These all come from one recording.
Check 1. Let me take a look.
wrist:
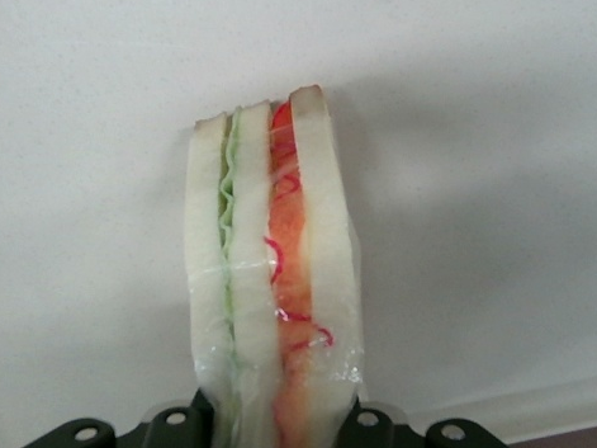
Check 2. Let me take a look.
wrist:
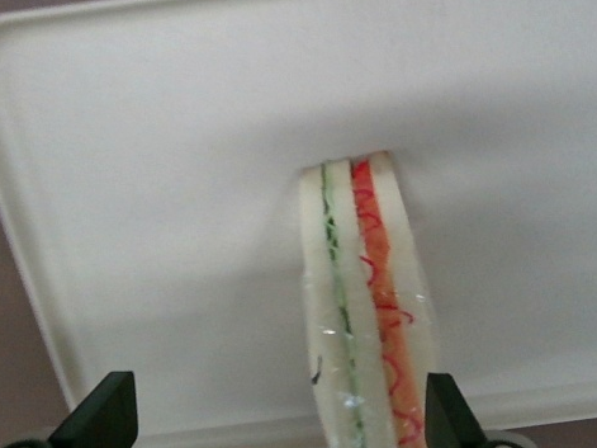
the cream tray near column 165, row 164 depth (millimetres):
255
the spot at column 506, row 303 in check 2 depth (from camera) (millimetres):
275
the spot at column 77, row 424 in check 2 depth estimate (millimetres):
120
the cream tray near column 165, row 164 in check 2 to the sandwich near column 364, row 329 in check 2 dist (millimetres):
136
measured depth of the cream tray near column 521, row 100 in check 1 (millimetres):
180
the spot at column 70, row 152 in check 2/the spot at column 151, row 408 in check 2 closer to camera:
spot at column 70, row 152 in check 2
